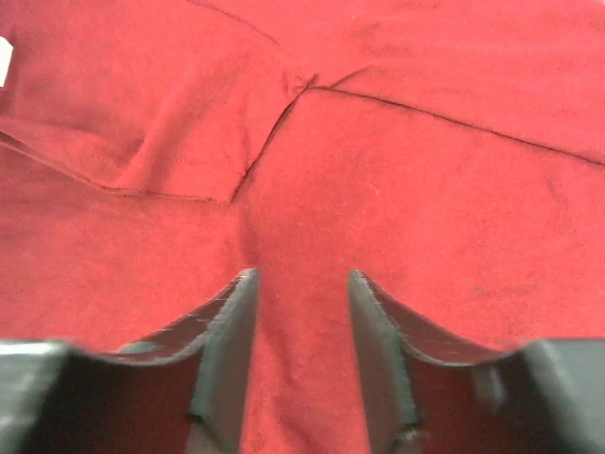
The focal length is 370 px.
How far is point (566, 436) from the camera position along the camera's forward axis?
0.106 ft

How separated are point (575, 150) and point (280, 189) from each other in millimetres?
182

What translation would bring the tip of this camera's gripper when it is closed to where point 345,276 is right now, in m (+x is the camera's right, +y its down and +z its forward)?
(0.025, 0.007, 0.068)

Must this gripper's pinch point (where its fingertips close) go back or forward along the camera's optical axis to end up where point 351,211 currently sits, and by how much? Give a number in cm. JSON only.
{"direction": "forward", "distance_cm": 7.5}

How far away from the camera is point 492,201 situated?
0.725 ft

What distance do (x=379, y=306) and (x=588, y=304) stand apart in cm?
17.5

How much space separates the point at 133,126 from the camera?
0.24m

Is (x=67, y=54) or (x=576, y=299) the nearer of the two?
(x=576, y=299)

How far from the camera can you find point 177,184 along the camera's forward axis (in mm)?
232

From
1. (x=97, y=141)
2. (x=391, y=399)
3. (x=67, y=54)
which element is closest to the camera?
(x=391, y=399)

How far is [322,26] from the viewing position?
251 millimetres

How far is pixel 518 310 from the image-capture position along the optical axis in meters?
0.21

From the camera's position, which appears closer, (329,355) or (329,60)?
(329,355)

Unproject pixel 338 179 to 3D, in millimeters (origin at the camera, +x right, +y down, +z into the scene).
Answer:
(20, -32, 229)

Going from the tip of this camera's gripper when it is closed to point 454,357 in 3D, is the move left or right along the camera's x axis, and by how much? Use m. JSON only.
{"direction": "right", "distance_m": 0.028}

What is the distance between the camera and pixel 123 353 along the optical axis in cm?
7.1

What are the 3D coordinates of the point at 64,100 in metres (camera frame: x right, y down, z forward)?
(-0.165, -0.089, 0.249)

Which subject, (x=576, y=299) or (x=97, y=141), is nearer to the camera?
(x=576, y=299)

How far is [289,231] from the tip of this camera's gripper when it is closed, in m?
0.08

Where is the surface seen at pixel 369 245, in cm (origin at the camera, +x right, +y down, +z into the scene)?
(3.7, 0.9, 22.0)

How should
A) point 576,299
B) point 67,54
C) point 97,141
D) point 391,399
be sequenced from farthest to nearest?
point 67,54 > point 97,141 > point 576,299 > point 391,399

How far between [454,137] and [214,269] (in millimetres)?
169

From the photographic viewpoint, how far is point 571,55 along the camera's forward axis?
23.9 centimetres

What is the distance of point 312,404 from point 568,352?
19.2cm

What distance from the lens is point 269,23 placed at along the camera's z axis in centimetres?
25.3

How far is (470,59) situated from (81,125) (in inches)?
10.27

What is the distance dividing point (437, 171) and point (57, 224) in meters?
0.24
